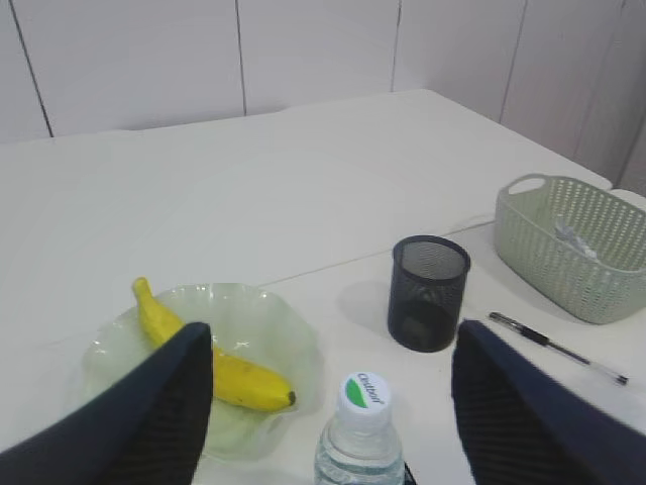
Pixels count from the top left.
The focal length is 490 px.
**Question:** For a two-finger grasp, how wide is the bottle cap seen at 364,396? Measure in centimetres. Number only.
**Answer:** 3.0

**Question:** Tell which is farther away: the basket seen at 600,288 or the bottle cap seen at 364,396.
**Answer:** basket

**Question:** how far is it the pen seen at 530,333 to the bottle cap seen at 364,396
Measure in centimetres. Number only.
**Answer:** 36.0

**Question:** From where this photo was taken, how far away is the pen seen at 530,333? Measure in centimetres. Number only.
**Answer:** 57.9

